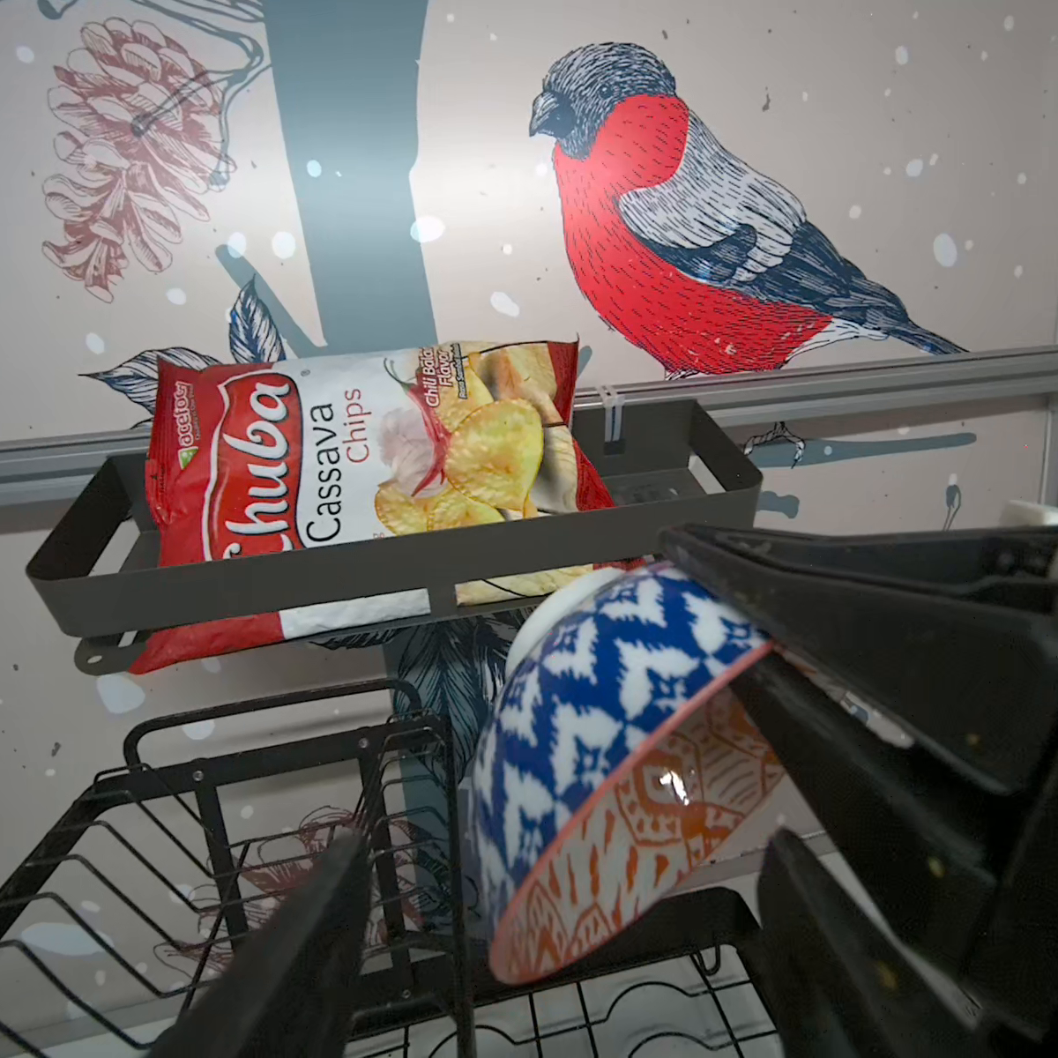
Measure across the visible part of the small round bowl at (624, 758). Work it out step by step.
Actual span ≈ 7.0 cm
Opposite edges: (480, 889), (738, 612)
Span in pixels = √((738 - 480)² + (889 - 612)²) = 379 px
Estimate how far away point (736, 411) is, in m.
0.468
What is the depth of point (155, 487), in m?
0.350
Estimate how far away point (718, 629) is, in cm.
11.1
